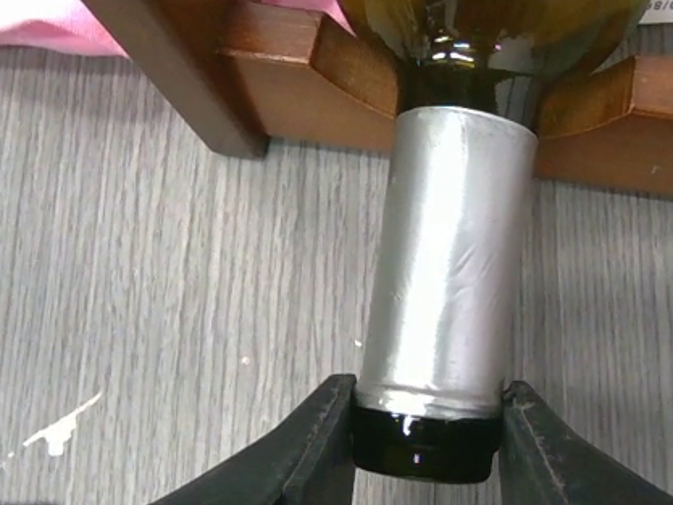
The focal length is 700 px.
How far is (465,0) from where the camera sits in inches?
5.02

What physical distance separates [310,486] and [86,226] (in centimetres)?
14.0

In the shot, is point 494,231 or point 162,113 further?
point 162,113

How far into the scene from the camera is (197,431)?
7.37 inches

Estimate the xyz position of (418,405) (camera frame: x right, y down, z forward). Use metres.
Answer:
(0.015, 0.027, 0.122)

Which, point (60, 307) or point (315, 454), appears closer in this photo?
point (315, 454)

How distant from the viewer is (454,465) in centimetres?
12.2

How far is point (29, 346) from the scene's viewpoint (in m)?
0.203

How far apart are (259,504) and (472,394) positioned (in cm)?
5.4

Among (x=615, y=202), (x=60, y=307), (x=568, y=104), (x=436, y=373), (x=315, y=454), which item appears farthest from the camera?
(x=60, y=307)

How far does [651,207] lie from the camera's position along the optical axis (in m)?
0.181

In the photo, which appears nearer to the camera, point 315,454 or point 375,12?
point 315,454

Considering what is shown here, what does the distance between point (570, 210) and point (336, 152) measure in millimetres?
67

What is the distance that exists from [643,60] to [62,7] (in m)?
0.148

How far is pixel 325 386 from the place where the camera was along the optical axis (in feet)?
0.458

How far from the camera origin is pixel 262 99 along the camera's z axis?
0.182 metres

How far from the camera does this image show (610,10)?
13.4 cm

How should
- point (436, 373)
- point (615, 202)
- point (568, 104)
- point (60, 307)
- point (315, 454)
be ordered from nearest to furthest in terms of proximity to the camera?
point (315, 454), point (436, 373), point (568, 104), point (615, 202), point (60, 307)

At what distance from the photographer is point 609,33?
13.8 centimetres

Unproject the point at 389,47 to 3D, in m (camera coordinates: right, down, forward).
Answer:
(0.011, -0.040, 0.140)

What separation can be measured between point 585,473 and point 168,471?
12.8 cm

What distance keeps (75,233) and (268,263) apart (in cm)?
5.7

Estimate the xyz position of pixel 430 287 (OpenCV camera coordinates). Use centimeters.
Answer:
(1.7, 0.7, 12.7)
